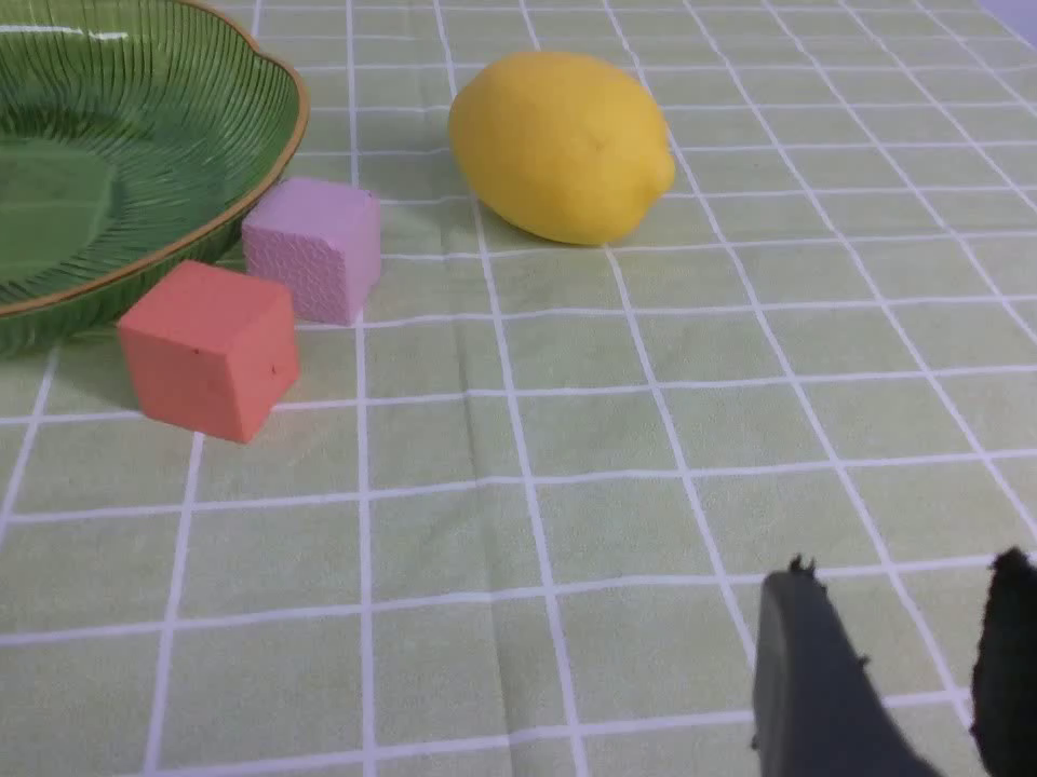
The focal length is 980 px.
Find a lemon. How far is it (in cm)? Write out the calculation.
Location: (556, 122)
Edges: (478, 74), (646, 213)
Apparent size = √((646 - 478)² + (213 - 74)²) = 218 px
Physical size ≈ 8.3 cm
Distance = focal length × physical size / apparent size = 980 × 8.3 / 218 = 37.3 cm
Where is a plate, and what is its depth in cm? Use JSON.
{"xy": [56, 138], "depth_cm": 41.6}
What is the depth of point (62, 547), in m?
0.267
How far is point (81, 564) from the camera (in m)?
0.263
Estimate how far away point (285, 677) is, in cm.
24.4
